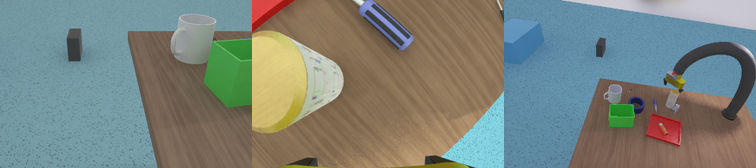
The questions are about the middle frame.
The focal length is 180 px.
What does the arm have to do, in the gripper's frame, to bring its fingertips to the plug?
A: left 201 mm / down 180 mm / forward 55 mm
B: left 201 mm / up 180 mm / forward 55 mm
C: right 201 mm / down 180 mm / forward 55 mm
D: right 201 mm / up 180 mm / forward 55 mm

D

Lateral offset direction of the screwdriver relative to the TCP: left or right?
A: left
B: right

B

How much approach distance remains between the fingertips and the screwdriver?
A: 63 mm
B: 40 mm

B

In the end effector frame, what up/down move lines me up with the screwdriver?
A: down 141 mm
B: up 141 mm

B

